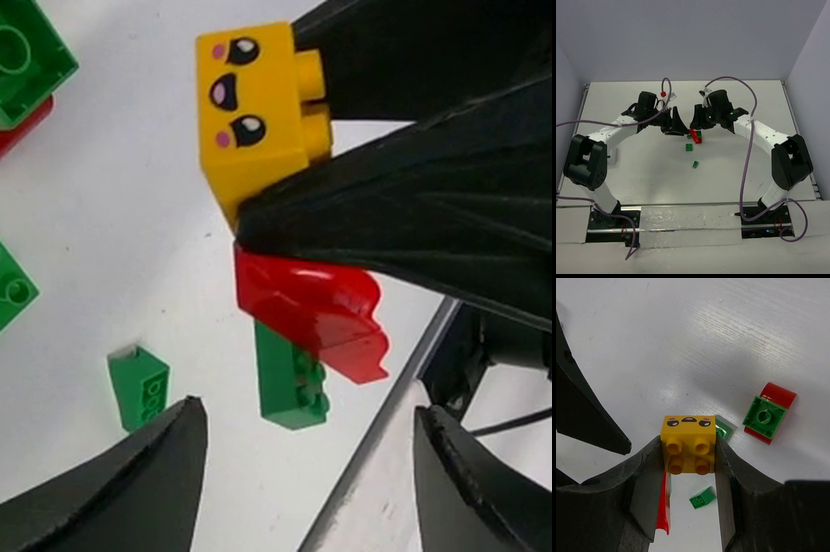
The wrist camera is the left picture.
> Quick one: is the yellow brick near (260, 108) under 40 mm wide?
Yes.
